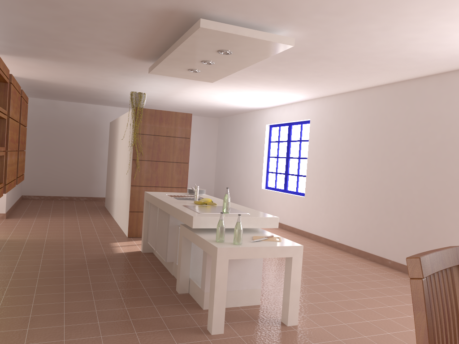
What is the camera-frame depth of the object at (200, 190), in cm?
538.5
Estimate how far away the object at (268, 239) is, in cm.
335.2
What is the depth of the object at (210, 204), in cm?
423.0
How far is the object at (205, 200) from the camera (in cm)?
424.3
